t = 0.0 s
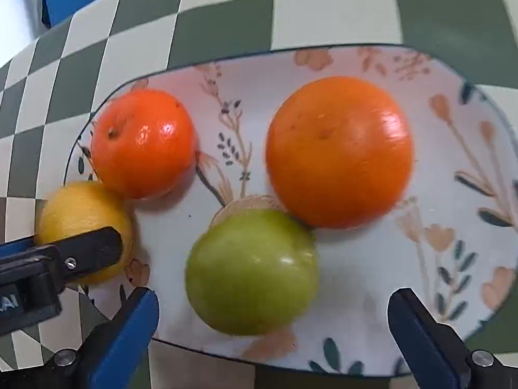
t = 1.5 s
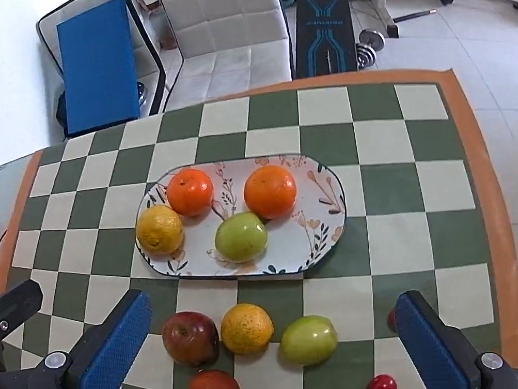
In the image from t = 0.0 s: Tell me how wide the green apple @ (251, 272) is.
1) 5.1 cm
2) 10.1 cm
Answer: 1
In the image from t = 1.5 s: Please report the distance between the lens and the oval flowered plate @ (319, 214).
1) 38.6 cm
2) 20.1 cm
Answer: 1
